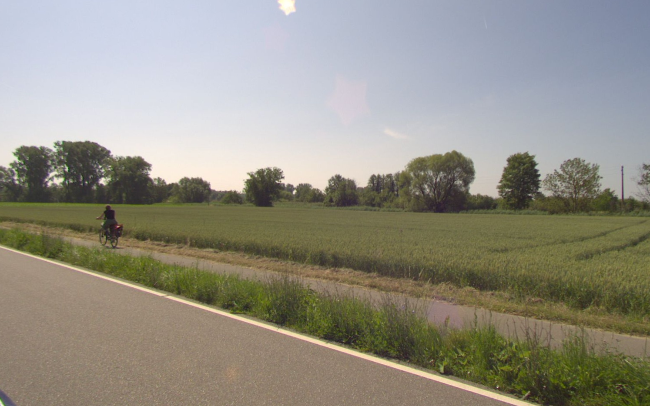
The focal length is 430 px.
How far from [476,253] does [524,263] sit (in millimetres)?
2446

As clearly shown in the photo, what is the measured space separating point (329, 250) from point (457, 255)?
3.77m

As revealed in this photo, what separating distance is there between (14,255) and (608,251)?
63.3ft

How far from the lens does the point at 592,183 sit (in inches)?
3055

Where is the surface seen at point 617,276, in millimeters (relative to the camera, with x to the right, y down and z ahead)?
(5726, 1394, 8312)

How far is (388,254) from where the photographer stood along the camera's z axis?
38.0 ft

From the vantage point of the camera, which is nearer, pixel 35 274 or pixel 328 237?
pixel 35 274

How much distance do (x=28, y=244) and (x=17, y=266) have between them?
4358 millimetres

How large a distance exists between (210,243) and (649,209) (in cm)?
8757

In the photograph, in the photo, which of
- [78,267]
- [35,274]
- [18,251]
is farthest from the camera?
[18,251]

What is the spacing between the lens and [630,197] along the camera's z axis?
77277 millimetres

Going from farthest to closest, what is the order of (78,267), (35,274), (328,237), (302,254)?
(328,237) → (302,254) → (78,267) → (35,274)

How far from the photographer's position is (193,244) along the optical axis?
17.1 metres

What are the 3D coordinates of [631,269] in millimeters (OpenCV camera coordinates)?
(6800, 1433, 9382)

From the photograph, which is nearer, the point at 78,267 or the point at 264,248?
the point at 78,267

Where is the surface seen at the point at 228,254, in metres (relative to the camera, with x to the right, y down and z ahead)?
(-3.16, 1.65, 14.54)

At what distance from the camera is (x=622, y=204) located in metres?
76.8

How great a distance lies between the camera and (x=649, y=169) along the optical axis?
75124 millimetres

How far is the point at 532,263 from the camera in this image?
976 centimetres

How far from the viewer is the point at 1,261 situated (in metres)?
11.7

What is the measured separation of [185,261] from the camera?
45.5ft

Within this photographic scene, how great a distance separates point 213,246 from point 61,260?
5443mm
